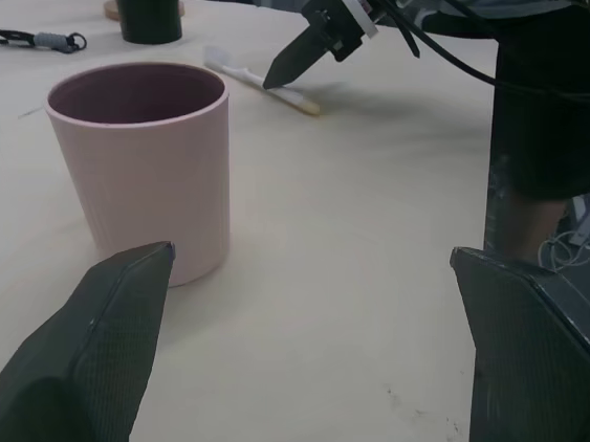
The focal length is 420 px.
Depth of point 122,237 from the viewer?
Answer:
19 centimetres
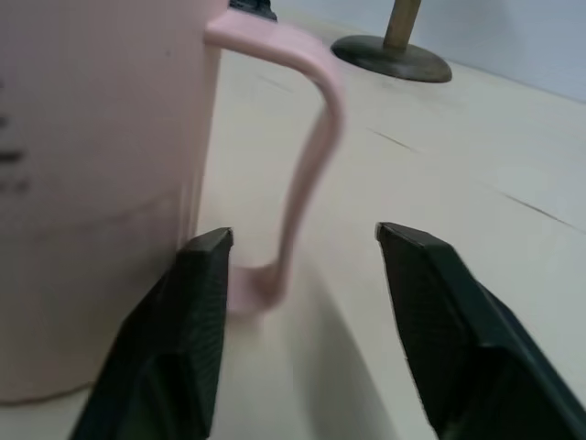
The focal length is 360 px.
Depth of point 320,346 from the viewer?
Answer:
12 centimetres
